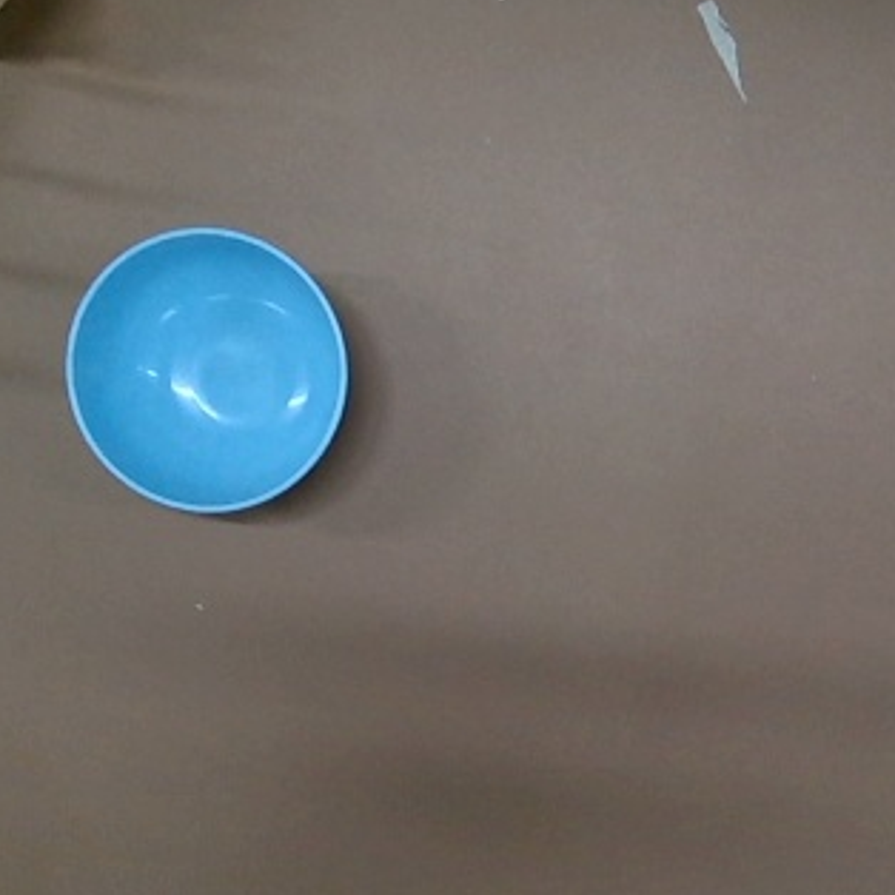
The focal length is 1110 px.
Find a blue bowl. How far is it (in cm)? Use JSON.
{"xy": [203, 343], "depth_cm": 55.5}
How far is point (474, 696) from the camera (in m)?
0.583
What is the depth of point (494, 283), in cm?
56.9
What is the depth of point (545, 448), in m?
0.574
